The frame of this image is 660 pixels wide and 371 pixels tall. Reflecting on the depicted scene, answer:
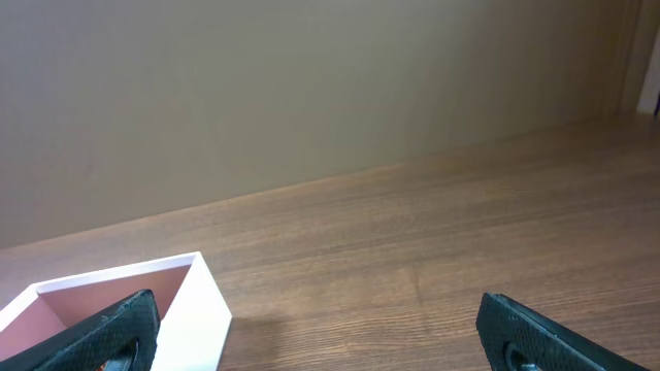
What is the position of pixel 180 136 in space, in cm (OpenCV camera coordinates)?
(-26.4, -8.6, 60.2)

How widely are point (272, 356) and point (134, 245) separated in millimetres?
389

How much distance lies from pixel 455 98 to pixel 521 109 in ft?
0.419

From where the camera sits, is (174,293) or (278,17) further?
(278,17)

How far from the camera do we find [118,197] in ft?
2.139

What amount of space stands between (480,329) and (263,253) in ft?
1.306

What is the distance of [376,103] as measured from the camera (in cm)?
58.8

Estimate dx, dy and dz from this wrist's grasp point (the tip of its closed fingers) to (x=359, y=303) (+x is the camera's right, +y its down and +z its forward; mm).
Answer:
(34, 89, 252)

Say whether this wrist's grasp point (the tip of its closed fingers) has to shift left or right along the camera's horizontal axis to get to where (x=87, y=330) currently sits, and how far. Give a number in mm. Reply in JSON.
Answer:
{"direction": "left", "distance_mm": 49}

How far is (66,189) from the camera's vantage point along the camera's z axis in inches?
25.21

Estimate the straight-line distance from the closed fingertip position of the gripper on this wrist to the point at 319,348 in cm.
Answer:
24.3

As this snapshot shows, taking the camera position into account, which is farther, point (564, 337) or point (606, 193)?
point (606, 193)

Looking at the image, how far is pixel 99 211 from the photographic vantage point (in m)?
0.664

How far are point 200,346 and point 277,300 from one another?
10.4 cm

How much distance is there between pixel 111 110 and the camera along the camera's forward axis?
22.71 inches

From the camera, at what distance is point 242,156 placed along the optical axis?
622 millimetres

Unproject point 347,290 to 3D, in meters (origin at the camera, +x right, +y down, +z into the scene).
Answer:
(0.022, 0.116, 0.368)

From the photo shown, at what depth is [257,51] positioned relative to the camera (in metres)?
0.541

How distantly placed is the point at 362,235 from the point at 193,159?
36.1cm

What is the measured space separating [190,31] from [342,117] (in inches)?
11.12

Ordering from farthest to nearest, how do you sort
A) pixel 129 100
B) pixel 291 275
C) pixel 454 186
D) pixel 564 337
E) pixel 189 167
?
pixel 189 167, pixel 129 100, pixel 454 186, pixel 291 275, pixel 564 337

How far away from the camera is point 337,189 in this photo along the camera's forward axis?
0.592 meters

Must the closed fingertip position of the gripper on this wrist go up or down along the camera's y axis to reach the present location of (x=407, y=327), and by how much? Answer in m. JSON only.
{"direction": "down", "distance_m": 0.097}

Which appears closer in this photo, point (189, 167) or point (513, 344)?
point (513, 344)

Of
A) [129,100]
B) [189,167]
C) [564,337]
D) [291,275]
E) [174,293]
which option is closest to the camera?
[564,337]

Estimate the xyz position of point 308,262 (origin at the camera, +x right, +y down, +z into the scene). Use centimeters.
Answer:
(-2.3, 9.9, 42.6)

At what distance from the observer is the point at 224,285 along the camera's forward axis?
0.421 m
